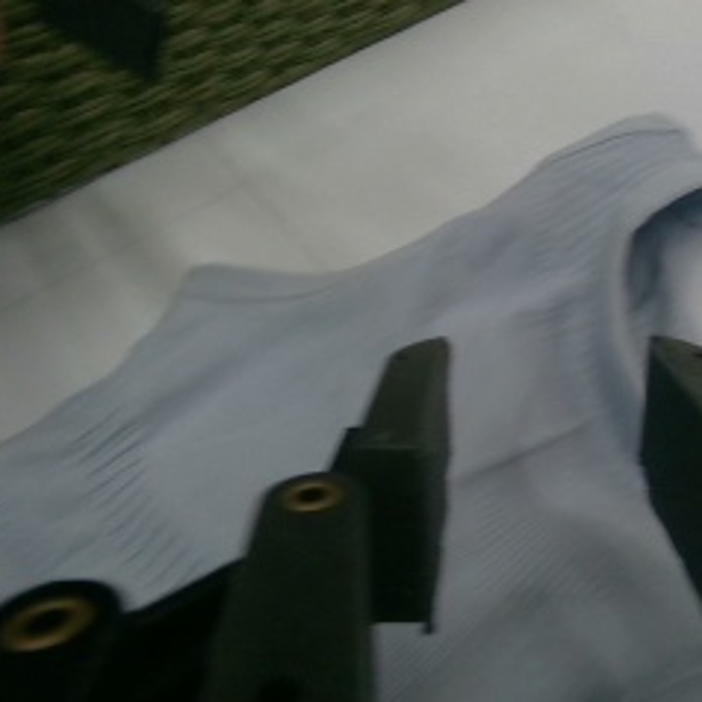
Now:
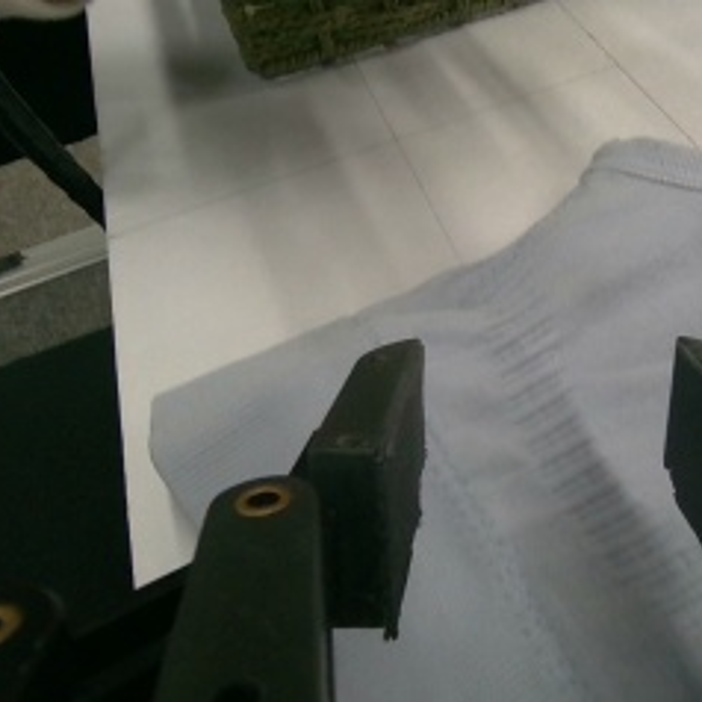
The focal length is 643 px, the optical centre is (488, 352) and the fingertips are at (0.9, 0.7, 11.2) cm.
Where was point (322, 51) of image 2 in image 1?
out of view
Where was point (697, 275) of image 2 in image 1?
[255, 367]
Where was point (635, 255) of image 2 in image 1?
[202, 364]
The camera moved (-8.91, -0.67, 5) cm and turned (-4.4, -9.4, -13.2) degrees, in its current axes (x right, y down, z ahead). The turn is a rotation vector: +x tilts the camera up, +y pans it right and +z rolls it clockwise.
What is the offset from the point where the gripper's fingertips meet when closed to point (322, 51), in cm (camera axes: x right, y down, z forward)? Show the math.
Match in image 1: out of view, so can't triangulate
Estimated depth ~ 26.0 cm
Right of the camera = (x - centre x) * depth / focal length = (322 - 488) * 26.0 / 643 = -6.7 cm
Down from the camera = (y - centre y) * depth / focal length = (51 - 352) * 26.0 / 643 = -12.2 cm
From the fingertips = (right, down, depth) - fingertips = (-6.7, -12.2, 26.0) - (0.9, 0.7, 11.2) = (-7.6, -12.9, 14.8) cm
Is that point where the fingertips would close? no
